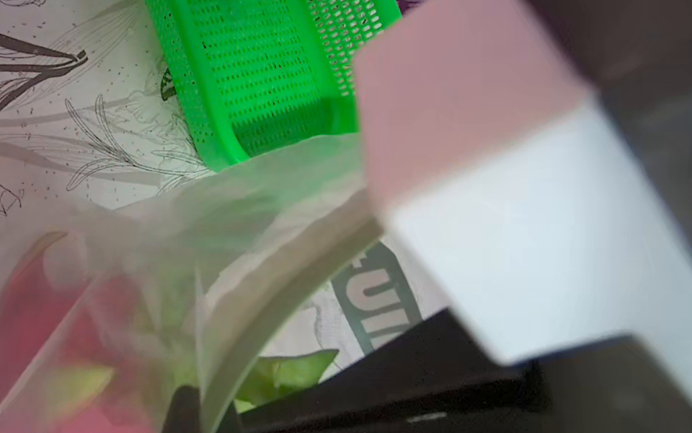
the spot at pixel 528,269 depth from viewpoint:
5.1 cm
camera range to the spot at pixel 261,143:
48.8 cm
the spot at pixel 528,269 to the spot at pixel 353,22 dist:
52.4 cm
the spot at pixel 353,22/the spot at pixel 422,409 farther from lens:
the spot at pixel 353,22
